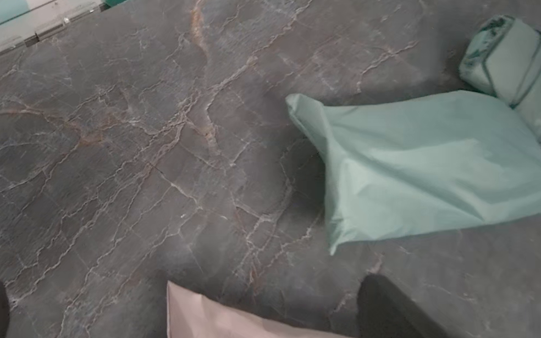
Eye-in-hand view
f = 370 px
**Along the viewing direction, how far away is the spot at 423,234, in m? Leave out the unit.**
0.272

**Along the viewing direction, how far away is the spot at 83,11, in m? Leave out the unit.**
0.239

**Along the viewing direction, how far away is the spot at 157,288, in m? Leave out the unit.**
0.202

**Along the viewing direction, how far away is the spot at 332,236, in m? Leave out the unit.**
0.213

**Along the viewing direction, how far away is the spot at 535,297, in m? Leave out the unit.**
0.287

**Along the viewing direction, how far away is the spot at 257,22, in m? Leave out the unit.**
0.277

